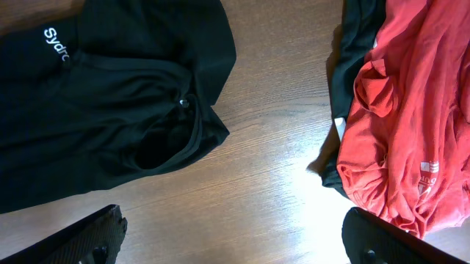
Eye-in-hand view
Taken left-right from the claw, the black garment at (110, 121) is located 15 centimeters to the left.
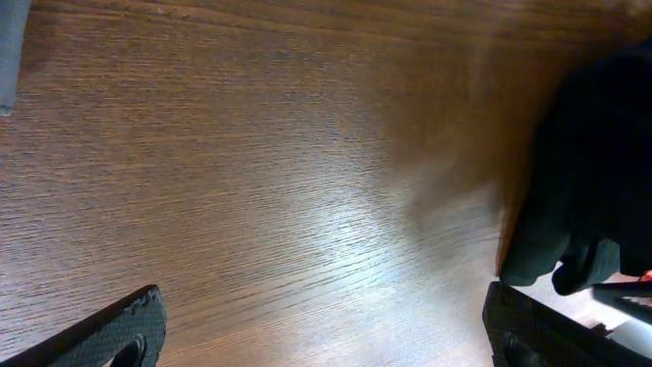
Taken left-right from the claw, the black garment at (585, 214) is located 20 centimeters to the right.
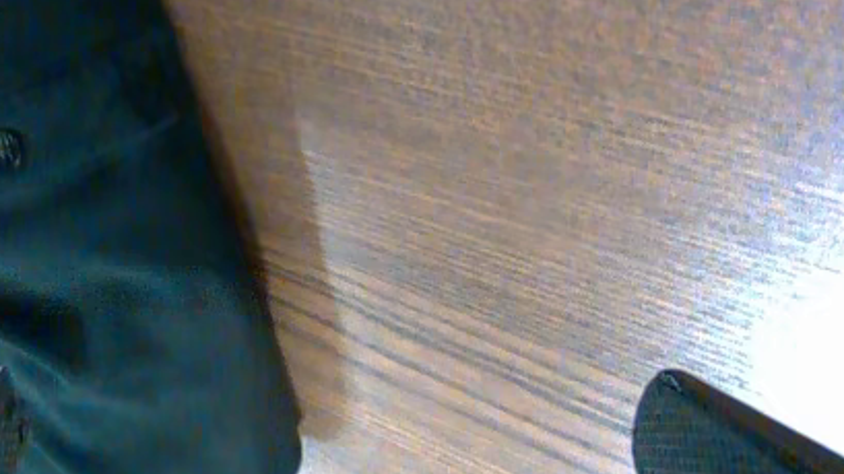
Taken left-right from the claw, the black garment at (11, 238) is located 10 centimeters to the left.
